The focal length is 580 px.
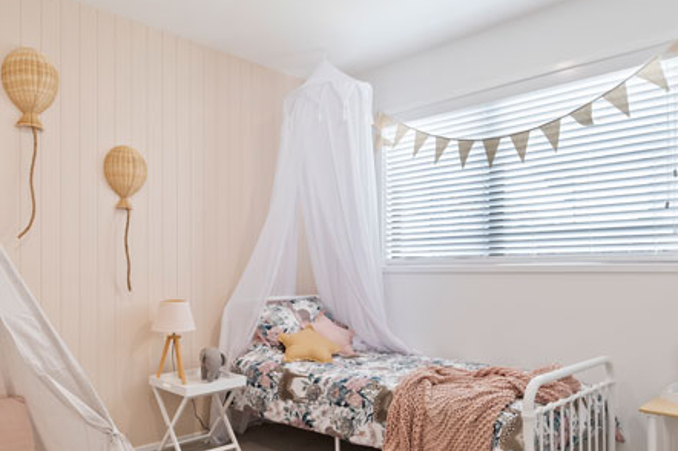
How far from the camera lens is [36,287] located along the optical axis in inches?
126

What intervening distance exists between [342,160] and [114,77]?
5.22 feet

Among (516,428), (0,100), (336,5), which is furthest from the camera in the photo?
(336,5)

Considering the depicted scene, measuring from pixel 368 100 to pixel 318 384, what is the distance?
2.05 metres

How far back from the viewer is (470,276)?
405cm

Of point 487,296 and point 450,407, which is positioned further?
point 487,296

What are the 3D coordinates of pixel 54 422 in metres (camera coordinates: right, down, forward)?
(-1.41, 0.98, 2.74)

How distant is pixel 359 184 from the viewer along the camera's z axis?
4124 mm

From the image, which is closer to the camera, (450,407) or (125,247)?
(450,407)

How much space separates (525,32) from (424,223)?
143 centimetres

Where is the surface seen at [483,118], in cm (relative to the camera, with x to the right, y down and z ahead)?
(98, -72, 415)

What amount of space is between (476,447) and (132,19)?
127 inches

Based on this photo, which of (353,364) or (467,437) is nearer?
(467,437)

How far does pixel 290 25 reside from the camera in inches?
155

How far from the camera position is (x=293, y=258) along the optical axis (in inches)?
177

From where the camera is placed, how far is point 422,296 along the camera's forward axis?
14.1 ft

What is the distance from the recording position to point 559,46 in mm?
3771

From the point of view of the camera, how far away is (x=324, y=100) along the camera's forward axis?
13.5 feet

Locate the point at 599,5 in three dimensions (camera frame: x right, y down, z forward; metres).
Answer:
(1.50, -1.27, 3.63)

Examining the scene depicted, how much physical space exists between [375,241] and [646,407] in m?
1.92

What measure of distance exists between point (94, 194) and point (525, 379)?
2677 mm

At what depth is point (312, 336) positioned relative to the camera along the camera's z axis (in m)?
3.86

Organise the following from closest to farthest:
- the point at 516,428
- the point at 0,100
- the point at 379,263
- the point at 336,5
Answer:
the point at 516,428, the point at 0,100, the point at 336,5, the point at 379,263
